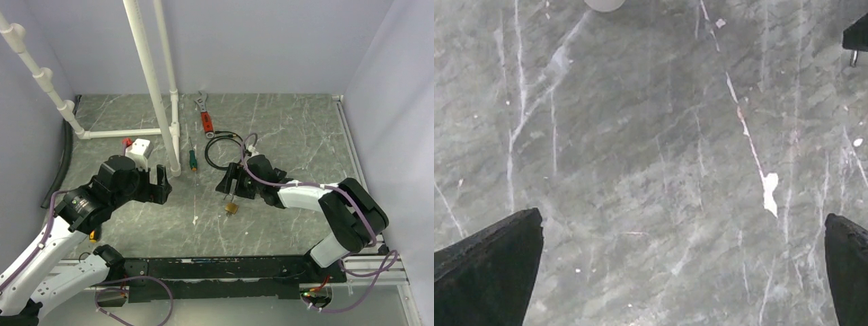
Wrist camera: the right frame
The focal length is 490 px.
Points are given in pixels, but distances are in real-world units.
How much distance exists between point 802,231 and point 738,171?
68 millimetres

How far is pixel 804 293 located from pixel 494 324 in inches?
11.52

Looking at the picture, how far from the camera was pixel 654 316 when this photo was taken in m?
0.35

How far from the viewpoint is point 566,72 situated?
0.35 meters

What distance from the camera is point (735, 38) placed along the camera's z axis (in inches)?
14.37

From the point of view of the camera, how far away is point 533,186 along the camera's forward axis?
0.35m

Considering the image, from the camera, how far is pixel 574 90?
0.35 meters

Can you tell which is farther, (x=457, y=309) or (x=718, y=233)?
(x=718, y=233)

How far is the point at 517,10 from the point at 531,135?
88mm

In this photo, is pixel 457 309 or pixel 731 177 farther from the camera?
pixel 731 177

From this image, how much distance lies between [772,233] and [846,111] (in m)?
0.11

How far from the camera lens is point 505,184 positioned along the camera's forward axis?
13.57 inches

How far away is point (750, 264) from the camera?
1.174 feet

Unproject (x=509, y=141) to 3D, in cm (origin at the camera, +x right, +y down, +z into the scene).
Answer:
(-9.6, -1.5, 34.6)

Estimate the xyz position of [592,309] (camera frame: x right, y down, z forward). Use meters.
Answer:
(-0.040, 0.103, 0.346)

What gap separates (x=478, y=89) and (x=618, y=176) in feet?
0.37

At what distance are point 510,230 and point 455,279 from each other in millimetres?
30

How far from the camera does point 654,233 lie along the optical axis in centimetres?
35.3

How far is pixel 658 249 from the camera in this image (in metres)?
0.35

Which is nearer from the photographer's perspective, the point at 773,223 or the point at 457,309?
the point at 457,309

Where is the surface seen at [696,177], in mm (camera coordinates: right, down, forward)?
(34, 11, 357)
